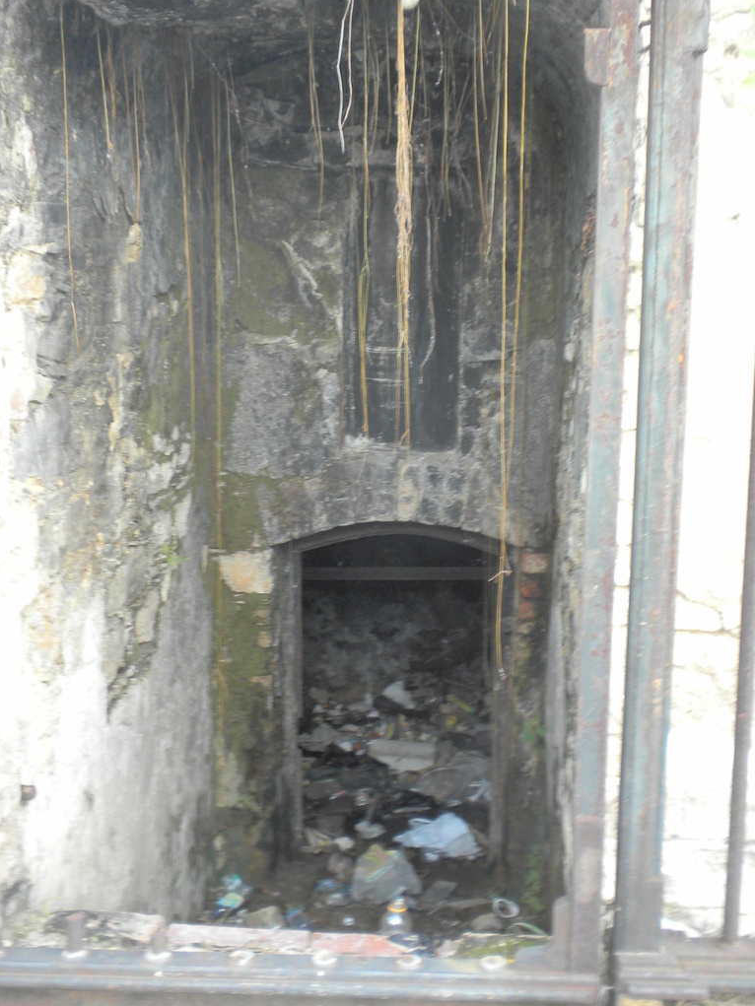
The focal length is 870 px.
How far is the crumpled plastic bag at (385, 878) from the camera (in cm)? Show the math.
Opposite edges: (350, 882), (420, 882)
True size ≈ 30.4 cm
Size in the image = 420 - 350 = 70 px
Distance = focal length × true size / size in the image = 870 × 30.4 / 70 = 377.8 cm
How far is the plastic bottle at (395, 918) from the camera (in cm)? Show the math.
Opposite edges: (396, 897), (396, 934)
True size ≈ 10.1 cm
Size in the image = 934 - 897 = 37 px
Distance = focal length × true size / size in the image = 870 × 10.1 / 37 = 237.5 cm
